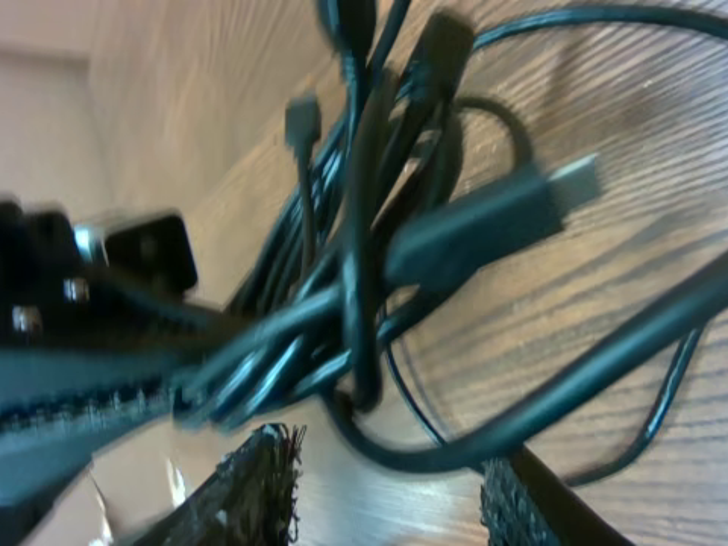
<question>The surface at x=216, y=261 is how far from the camera? Tell me briefly.</question>
<answer>Roughly 0.524m from the viewpoint.</answer>
<question>Of the surface at x=657, y=208 and the surface at x=429, y=516, which has the smaller depth? Answer in a sentence.</question>
<answer>That's the surface at x=657, y=208.</answer>
<question>By what amount is the surface at x=90, y=216 deeper than the surface at x=35, y=335? Tell me briefly.</question>
<answer>About 0.714m further away.</answer>
<question>is the surface at x=709, y=472 further away than 0.1m from cam
Yes or no?</question>
<answer>yes</answer>
